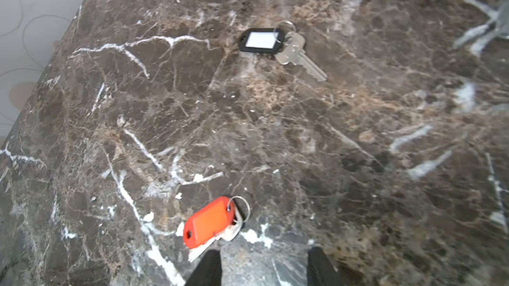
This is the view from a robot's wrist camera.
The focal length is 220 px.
**Alignment check: must the red-tagged key seen at x=211, y=221 move left or right in the picture to be in line with the fixed gripper?
(A) right (B) left**
A

**From the red-tagged key seen at x=211, y=221, which vertical direction in the image leads to the black-tagged key seen at x=259, y=40? Choose up or down.
(A) up (B) down**
A

**Would the fingertips stop short of the red-tagged key seen at x=211, y=221 with the gripper advancing 120 mm?
(A) Yes (B) No**
B

